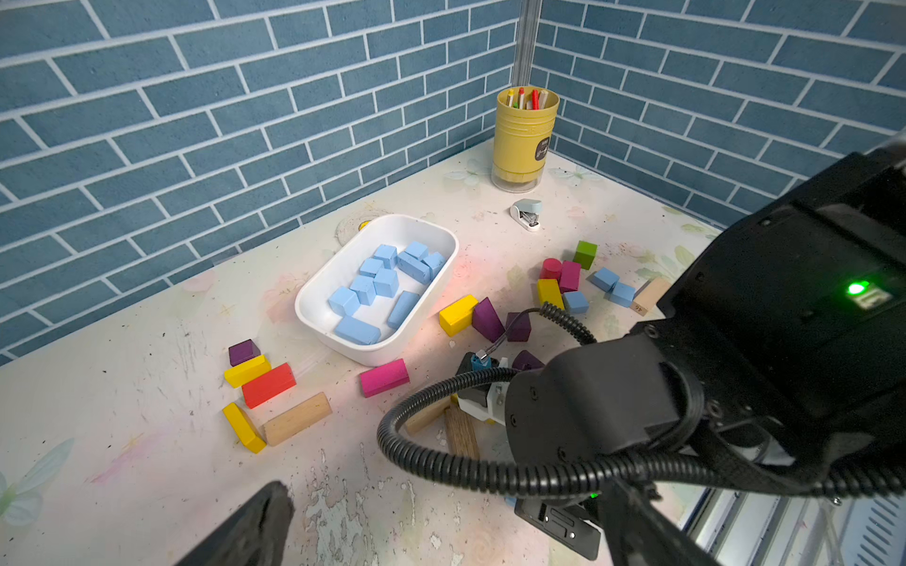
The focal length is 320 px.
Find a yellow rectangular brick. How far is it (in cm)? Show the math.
Position in the image: (247, 433)
Edge pixels: (227, 405), (259, 451)
Apparent span = sqrt((259 - 227)**2 + (451 - 405)**2) = 56 px
Real span ~ 6.5 cm
Depth = focal length * real span / apparent span = 320 * 6.5 / 56 = 37.1 cm
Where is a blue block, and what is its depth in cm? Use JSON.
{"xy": [344, 303], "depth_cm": 46.0}
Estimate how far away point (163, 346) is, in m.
0.463
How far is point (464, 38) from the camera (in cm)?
68.3
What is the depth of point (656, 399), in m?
0.124
